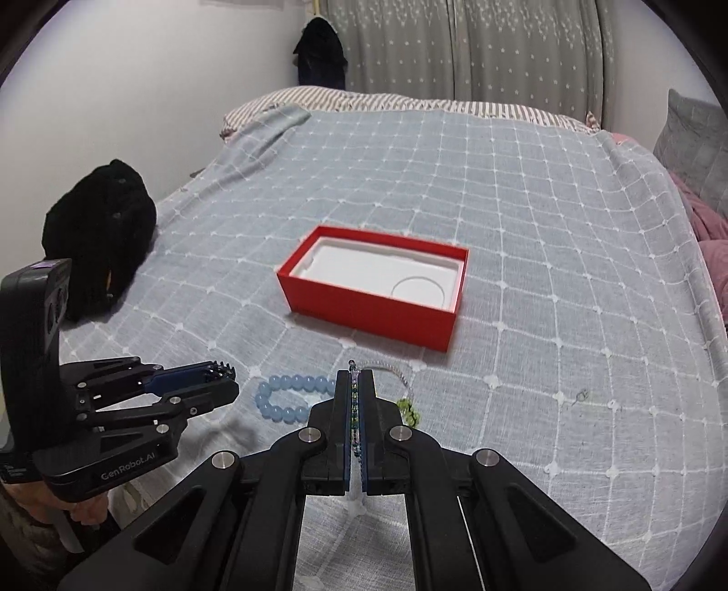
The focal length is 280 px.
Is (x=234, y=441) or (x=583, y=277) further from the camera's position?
(x=583, y=277)

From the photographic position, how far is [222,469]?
0.058 m

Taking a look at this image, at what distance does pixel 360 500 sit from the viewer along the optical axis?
168mm

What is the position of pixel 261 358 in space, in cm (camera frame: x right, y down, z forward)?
(-9.7, 5.2, 27.1)

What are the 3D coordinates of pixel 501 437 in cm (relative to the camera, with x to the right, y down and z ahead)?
(11.8, 10.6, 18.7)

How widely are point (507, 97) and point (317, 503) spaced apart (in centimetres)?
241.2

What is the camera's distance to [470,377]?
0.766 feet

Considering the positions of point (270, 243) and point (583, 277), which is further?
point (270, 243)

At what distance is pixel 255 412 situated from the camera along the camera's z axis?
0.229m

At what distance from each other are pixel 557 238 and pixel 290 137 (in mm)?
859

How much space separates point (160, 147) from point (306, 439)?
75.92 inches

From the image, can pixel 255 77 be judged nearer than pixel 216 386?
No

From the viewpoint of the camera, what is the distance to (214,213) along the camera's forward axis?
558 mm

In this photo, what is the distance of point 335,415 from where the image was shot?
8.7 cm

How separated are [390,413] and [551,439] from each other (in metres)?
0.190

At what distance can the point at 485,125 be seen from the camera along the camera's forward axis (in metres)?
0.628

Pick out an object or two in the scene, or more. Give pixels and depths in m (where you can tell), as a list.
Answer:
- light blue bead bracelet (291,396)
- red box (373,314): 0.259 m
- black bag (100,237)

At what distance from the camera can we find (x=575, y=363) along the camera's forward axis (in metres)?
0.219
